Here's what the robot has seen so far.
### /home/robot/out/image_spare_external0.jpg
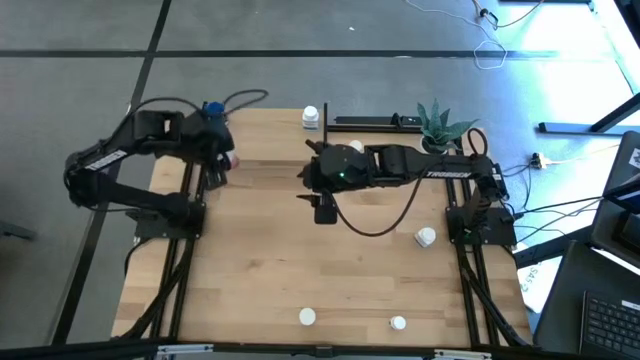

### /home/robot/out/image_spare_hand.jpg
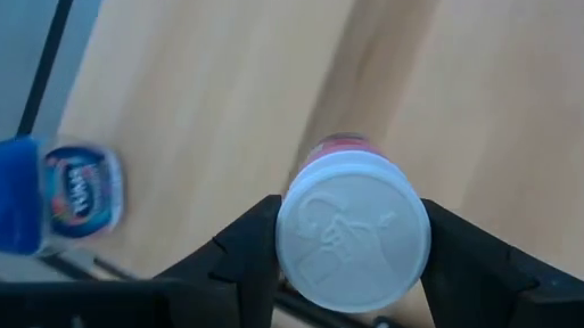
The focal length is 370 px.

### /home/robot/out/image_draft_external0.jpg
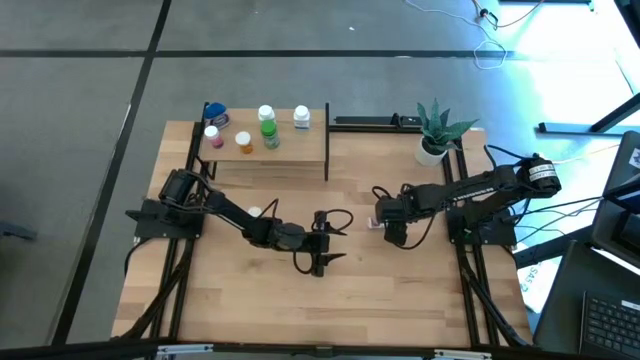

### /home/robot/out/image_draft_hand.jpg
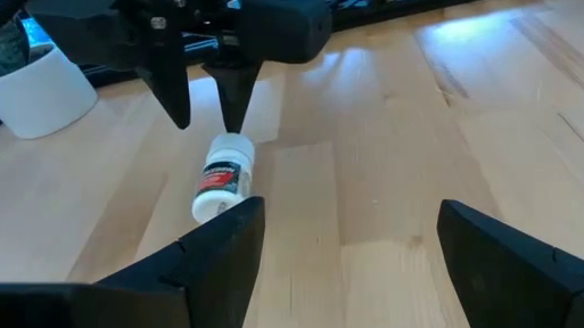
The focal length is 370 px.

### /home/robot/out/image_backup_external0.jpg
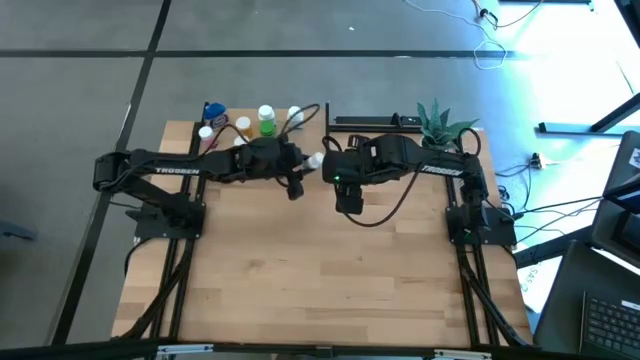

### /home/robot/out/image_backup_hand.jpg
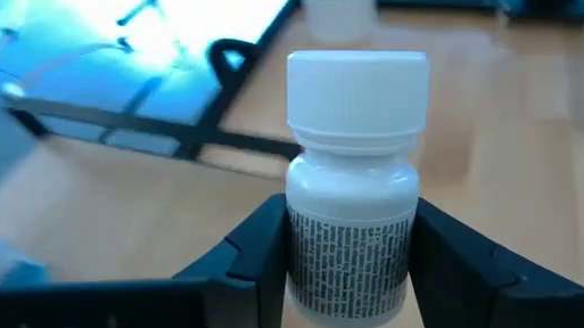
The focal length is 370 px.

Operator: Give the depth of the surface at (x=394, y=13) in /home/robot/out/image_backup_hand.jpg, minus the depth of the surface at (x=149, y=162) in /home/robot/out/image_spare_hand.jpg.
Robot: 10.2 in
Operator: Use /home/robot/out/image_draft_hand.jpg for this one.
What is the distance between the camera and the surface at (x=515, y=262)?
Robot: roughly 2.7 in
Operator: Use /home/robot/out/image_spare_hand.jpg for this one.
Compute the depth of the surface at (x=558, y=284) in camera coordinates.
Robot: roughly 2.2 in
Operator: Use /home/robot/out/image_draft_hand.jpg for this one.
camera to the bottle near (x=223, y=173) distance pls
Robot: roughly 9.9 in
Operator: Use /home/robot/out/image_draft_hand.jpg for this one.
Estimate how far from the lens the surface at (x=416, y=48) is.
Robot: roughly 15.8 in
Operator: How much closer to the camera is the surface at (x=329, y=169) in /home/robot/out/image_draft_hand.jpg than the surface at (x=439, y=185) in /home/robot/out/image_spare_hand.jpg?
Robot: 2.7 in
